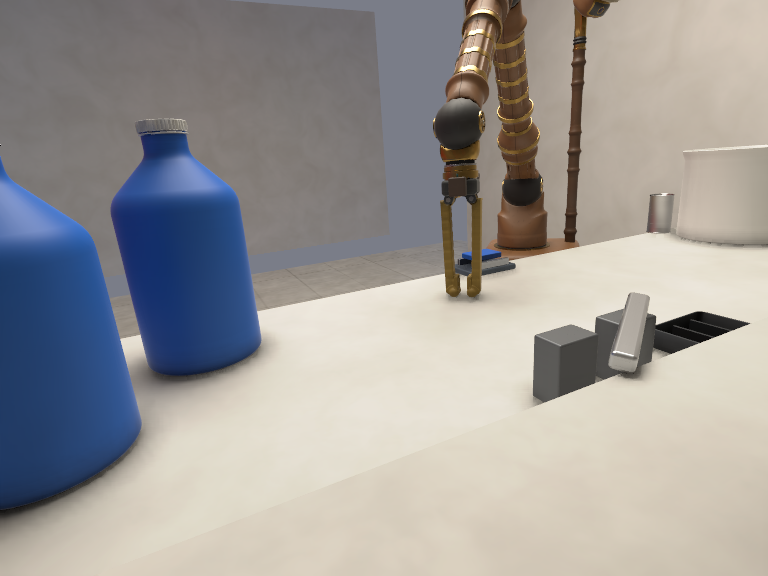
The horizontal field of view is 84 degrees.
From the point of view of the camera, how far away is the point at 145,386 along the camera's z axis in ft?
2.007

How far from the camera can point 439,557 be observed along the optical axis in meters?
0.237

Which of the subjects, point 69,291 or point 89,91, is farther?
point 89,91

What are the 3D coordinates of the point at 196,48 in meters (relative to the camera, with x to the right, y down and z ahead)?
(-2.168, -2.770, 4.967)

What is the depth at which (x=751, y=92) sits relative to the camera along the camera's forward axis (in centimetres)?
220.2

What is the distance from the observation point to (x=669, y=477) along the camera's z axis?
0.282 meters

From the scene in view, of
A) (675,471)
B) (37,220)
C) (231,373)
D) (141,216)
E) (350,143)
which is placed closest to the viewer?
(675,471)

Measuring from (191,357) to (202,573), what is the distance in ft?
1.399

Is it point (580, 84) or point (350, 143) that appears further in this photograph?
point (350, 143)

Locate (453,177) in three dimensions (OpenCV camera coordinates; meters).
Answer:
(0.133, -0.211, 0.821)

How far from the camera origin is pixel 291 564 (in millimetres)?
240

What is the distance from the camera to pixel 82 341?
1.344ft

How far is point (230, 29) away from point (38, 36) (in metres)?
1.905

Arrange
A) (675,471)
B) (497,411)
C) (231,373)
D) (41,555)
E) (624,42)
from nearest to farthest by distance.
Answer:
1. (675,471)
2. (41,555)
3. (497,411)
4. (231,373)
5. (624,42)

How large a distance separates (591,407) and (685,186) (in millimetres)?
1201

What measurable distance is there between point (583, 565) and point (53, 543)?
404 millimetres

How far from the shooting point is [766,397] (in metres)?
0.359

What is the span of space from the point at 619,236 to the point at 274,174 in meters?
4.218

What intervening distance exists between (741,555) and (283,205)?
5.909 m

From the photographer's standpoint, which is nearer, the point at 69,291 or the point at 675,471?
the point at 675,471

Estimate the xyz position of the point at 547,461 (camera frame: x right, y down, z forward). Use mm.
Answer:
(116, 123, 304)

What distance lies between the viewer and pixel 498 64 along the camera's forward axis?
4.043 feet

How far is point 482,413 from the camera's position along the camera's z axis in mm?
488
